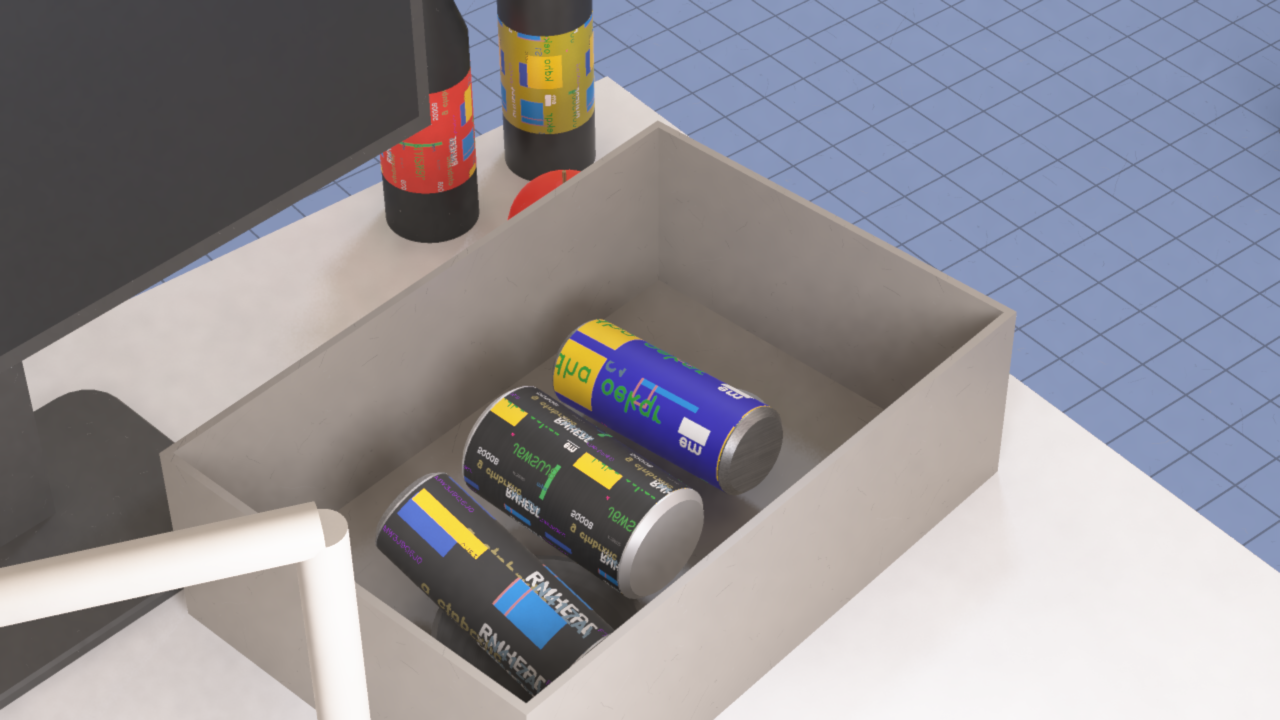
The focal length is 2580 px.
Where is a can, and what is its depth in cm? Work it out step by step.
Position in the image: (668, 406)
Opposite edges: (558, 350), (774, 463)
Apparent span = √((774 - 558)² + (463 - 350)²) = 244 px
Actual span ≈ 14.0 cm
Distance from the camera = focal length · actual span / apparent span = 2580 · 14.0 / 244 = 148.0 cm
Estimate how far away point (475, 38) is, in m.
2.85
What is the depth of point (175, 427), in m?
1.50
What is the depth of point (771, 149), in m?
2.69
